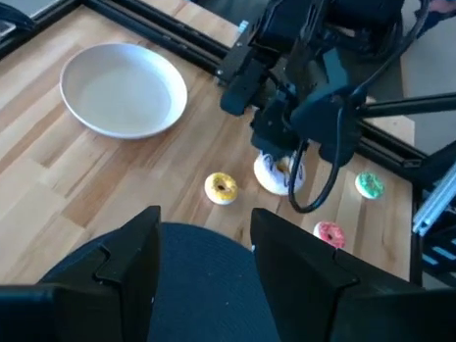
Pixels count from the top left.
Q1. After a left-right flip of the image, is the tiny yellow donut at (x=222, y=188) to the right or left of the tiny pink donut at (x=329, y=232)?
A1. right

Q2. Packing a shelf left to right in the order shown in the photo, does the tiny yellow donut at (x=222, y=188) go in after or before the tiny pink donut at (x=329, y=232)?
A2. before

